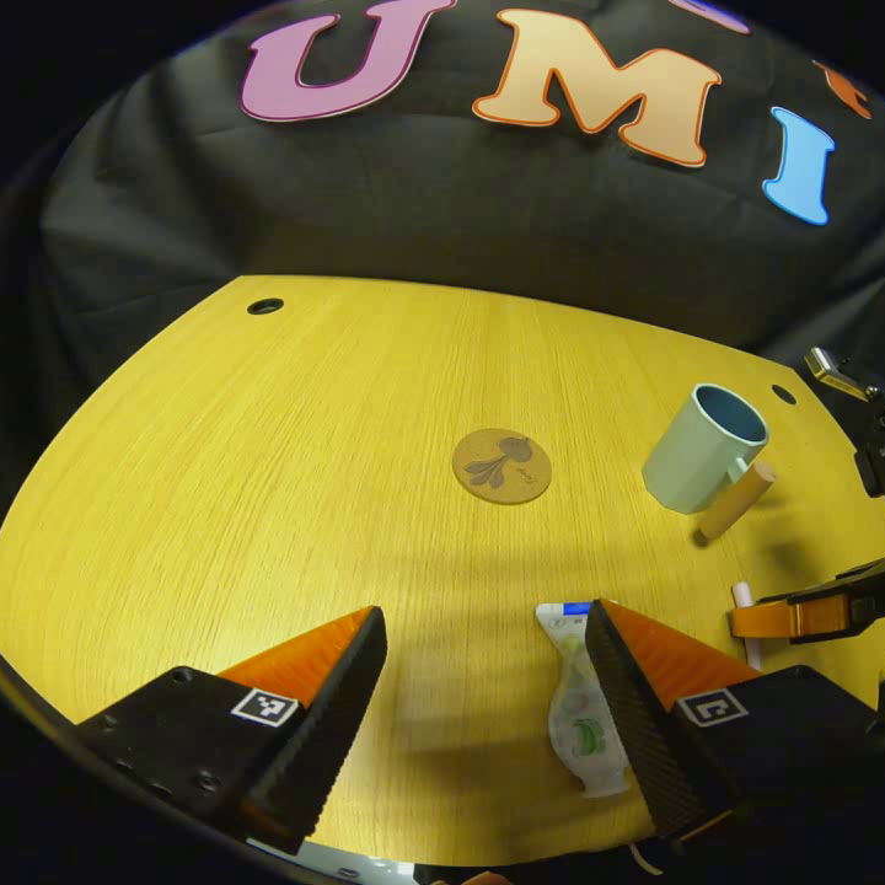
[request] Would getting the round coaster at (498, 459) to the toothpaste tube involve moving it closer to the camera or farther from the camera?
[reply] closer
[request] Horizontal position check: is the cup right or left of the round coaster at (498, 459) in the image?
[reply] right
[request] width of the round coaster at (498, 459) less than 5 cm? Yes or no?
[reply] No
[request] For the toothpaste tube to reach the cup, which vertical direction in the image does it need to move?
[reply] up
